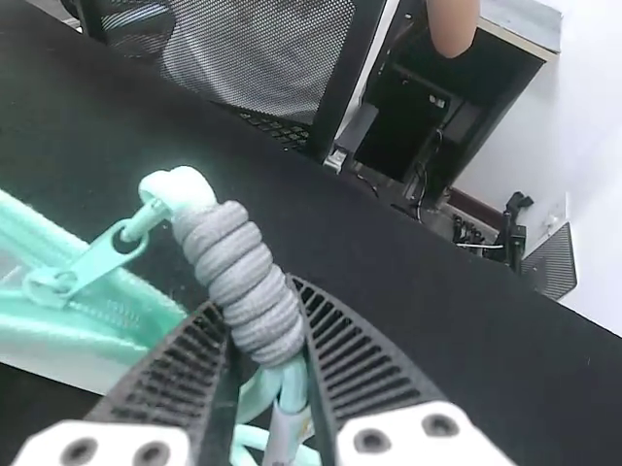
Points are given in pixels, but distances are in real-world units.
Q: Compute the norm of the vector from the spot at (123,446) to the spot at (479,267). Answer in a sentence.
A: A straight line from the spot at (123,446) to the spot at (479,267) would be 445mm long.
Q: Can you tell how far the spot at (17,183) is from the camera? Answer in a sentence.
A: The spot at (17,183) has a depth from the camera of 348mm.
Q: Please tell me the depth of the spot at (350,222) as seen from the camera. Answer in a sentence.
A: In camera coordinates, the spot at (350,222) has a depth of 447mm.
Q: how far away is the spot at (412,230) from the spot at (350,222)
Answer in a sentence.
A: The 3D distance between the spot at (350,222) and the spot at (412,230) comes to 73mm.
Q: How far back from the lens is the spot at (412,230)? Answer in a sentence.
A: The distance from the camera to the spot at (412,230) is 470mm.
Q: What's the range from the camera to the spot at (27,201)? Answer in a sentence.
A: The depth of the spot at (27,201) is 340mm.
